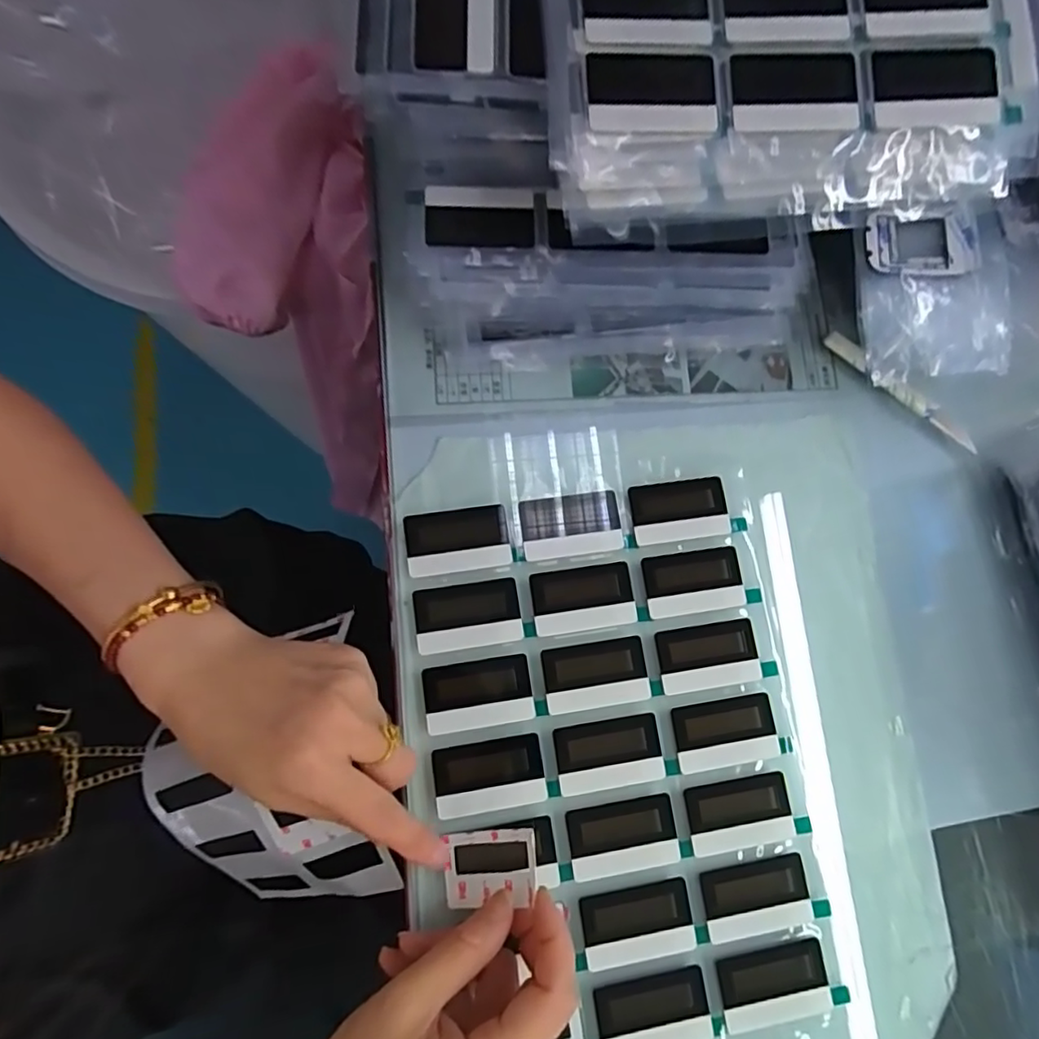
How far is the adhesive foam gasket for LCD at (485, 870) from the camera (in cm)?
28.3
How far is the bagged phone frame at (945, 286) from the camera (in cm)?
31.7
